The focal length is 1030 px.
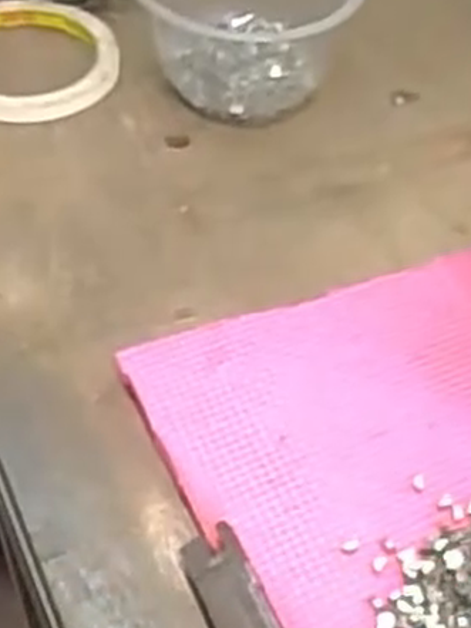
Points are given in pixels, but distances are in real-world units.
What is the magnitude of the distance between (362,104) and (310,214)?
8.9cm

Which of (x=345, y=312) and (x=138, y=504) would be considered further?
(x=345, y=312)

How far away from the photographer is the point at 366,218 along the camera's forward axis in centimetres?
49.8

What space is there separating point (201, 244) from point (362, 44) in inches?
6.84

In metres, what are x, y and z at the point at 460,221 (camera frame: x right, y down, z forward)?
(0.109, -0.044, 0.506)

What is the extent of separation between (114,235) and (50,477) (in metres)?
0.13

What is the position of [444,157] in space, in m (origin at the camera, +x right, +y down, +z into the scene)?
(0.108, -0.079, 0.541)

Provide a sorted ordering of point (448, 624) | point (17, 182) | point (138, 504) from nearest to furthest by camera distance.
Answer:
point (448, 624), point (138, 504), point (17, 182)

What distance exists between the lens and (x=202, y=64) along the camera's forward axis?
0.56 m

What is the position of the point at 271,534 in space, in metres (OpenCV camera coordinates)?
(0.013, 0.081, 0.373)

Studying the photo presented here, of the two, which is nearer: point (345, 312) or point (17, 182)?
point (345, 312)

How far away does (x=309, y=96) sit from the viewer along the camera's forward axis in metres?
0.56

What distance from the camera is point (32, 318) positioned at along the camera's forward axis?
452 mm

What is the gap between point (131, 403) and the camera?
421 mm

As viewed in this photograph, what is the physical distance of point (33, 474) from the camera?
39.8 centimetres

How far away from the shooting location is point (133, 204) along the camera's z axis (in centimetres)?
50.2

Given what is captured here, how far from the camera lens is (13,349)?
17.48 inches

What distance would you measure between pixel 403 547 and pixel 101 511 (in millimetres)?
113

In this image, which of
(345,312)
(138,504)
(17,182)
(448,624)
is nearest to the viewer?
(448,624)

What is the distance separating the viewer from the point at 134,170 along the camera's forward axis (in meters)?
0.52

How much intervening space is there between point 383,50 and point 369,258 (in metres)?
0.17

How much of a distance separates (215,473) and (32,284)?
0.13m
